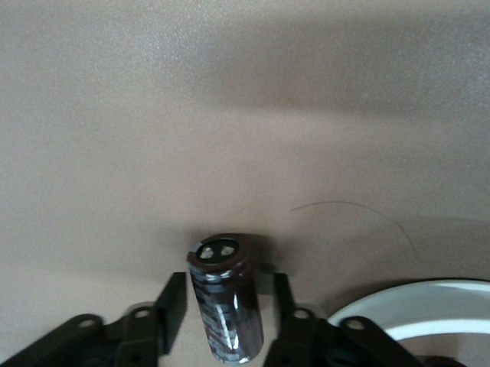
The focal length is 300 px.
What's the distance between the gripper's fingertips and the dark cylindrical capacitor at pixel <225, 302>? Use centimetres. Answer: I'd put it at 2.9 centimetres.
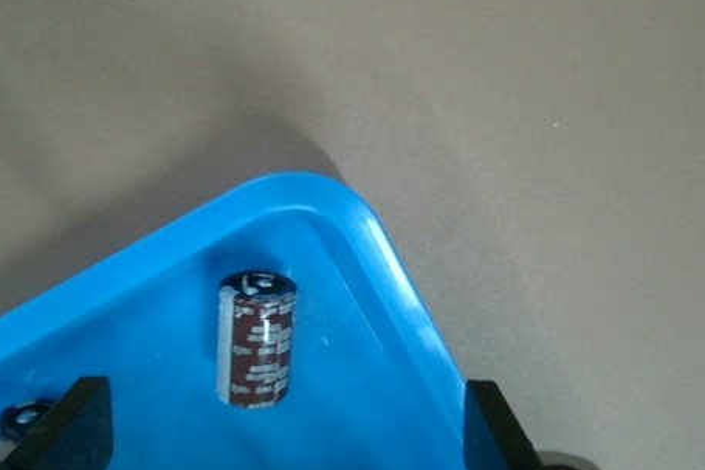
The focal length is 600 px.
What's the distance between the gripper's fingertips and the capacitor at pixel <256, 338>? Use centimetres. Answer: I'd put it at 5.9 centimetres.
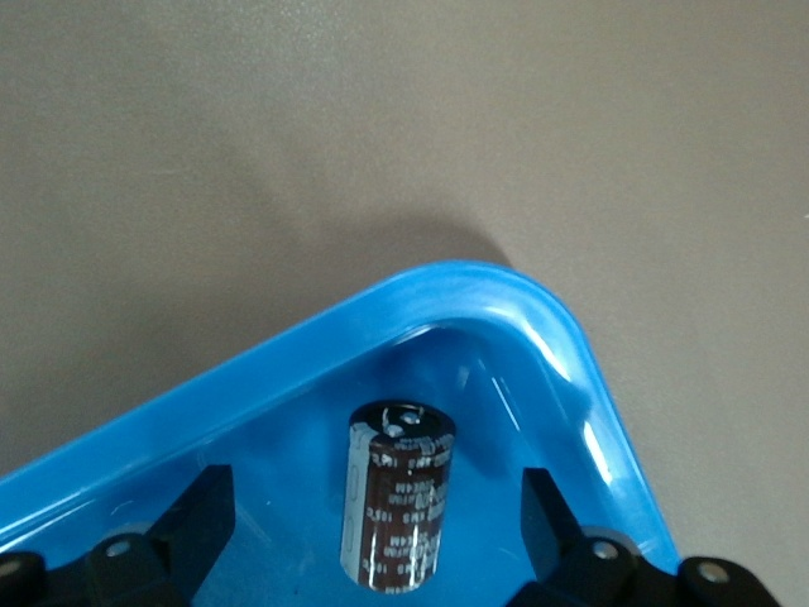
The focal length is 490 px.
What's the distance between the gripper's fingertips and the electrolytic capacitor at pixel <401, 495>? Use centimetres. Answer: I'd put it at 4.1 centimetres.
